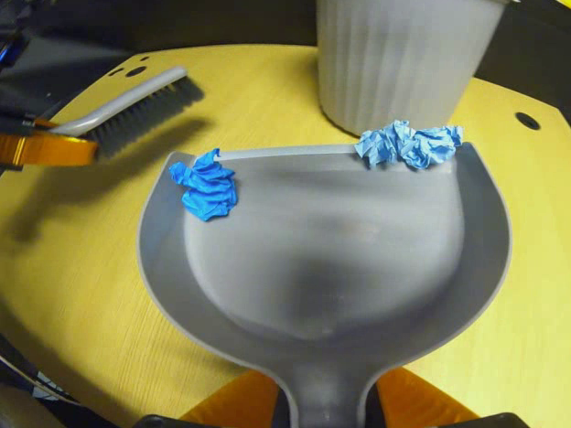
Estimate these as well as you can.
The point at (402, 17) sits 0.17 m from the camera.
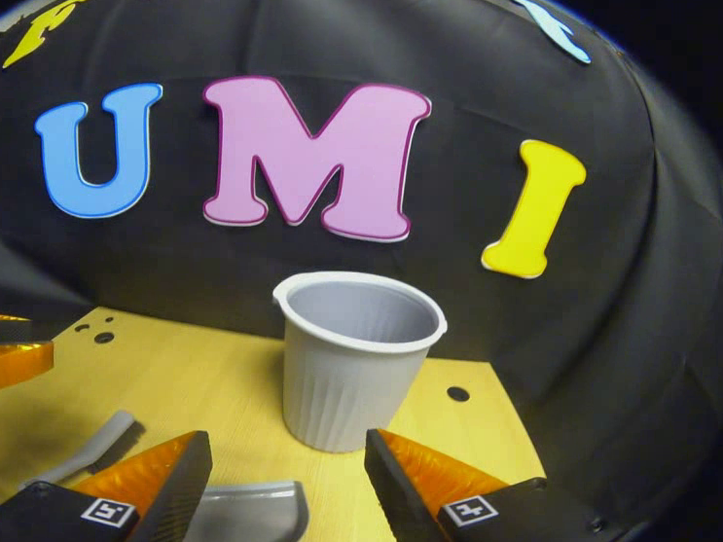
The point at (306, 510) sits 0.27 m from the camera.
